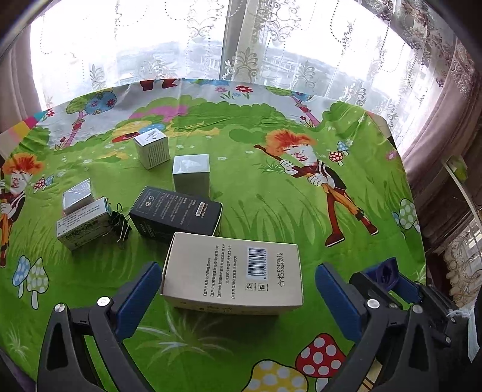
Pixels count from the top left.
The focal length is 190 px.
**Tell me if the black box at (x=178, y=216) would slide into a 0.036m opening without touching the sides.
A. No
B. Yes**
A

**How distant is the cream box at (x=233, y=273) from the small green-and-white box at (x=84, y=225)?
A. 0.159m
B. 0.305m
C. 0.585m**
A

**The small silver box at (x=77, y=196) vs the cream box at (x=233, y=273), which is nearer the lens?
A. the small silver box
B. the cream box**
B

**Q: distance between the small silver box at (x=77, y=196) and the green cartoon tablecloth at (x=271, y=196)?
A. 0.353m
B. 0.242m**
B

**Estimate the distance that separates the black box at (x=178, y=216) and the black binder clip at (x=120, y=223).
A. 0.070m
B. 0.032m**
A

